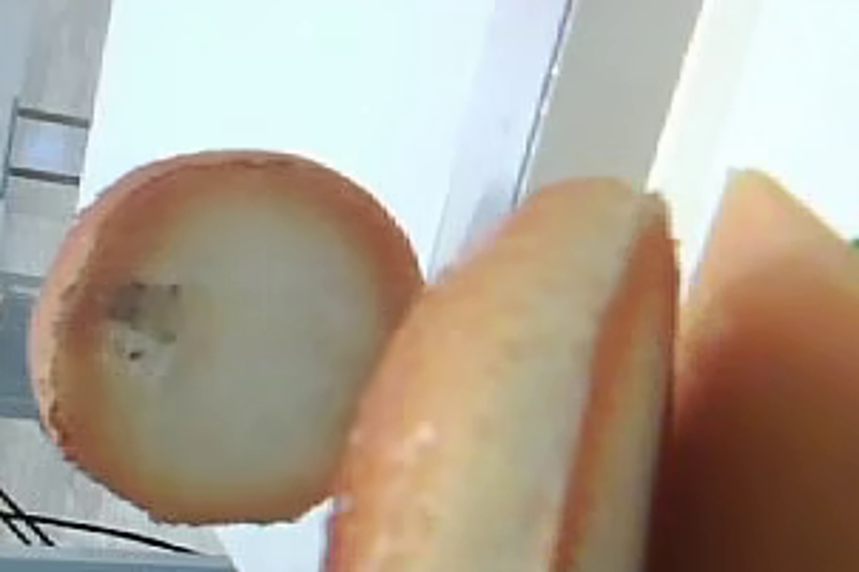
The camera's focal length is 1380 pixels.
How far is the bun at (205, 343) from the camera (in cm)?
32.5
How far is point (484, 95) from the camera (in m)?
0.305
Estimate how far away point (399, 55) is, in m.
0.401
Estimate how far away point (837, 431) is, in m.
0.143
